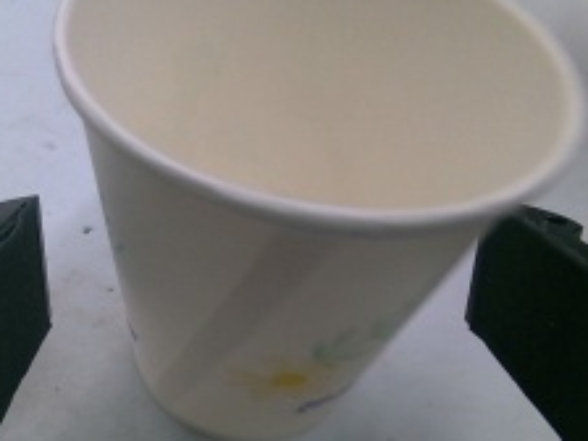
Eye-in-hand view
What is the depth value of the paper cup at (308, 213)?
2.2 in
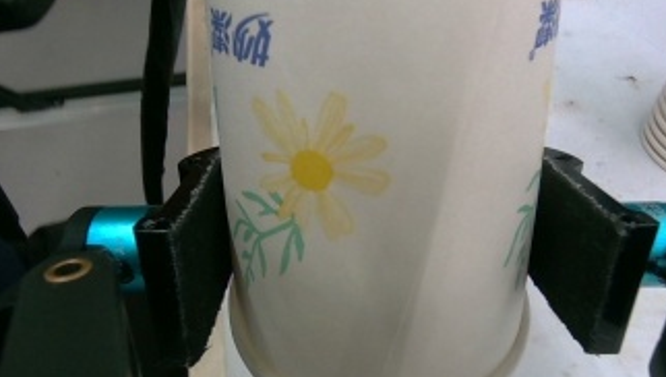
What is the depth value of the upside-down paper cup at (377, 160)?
2.8 in
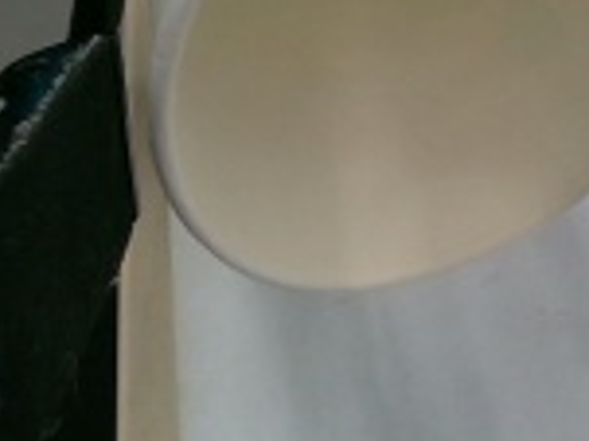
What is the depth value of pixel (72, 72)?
3.6 in
